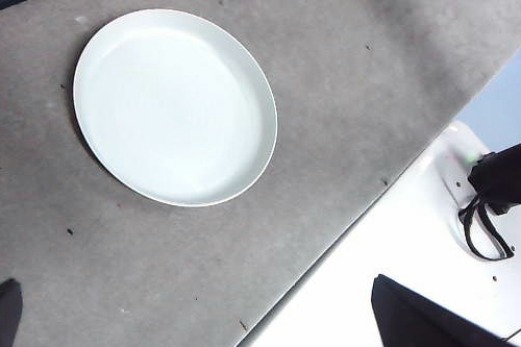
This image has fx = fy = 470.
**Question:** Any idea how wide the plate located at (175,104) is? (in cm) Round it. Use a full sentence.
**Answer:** Width-wise, the plate located at (175,104) comes in at 19 centimetres.

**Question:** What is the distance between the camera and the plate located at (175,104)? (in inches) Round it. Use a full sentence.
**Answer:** In this image, the depth of the plate located at (175,104) is roughly 17 inches.

